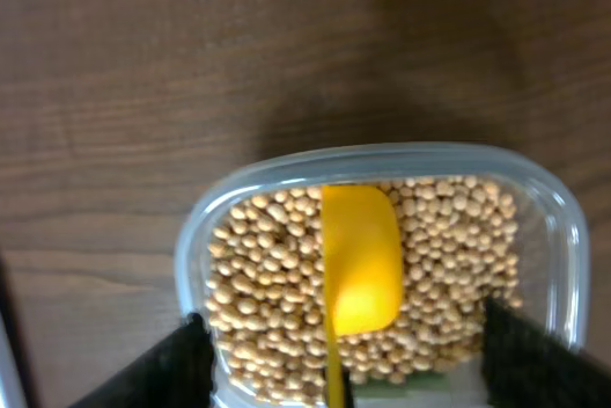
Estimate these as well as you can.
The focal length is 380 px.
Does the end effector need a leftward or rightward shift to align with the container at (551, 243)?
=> Right
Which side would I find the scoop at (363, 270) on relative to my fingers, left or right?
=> Right
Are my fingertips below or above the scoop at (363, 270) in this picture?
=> Below
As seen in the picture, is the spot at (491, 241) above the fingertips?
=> Yes
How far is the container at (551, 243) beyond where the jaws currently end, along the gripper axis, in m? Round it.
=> About 0.06 m
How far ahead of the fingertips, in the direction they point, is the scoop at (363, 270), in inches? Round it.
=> About 2 in
